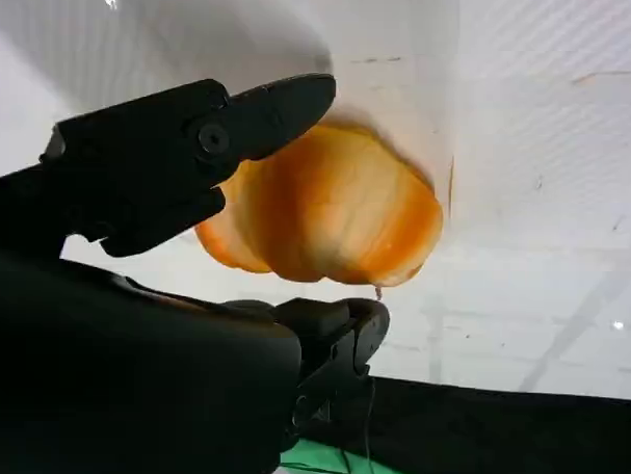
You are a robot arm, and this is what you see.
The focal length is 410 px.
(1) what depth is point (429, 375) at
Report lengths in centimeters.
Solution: 42.2 cm
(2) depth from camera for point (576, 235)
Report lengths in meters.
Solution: 0.186 m
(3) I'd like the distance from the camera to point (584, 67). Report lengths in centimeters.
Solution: 12.0 cm
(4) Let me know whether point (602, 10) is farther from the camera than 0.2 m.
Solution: Nope
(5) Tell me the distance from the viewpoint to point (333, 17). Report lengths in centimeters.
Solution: 12.4 cm
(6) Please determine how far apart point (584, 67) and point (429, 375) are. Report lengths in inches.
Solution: 14.2 in
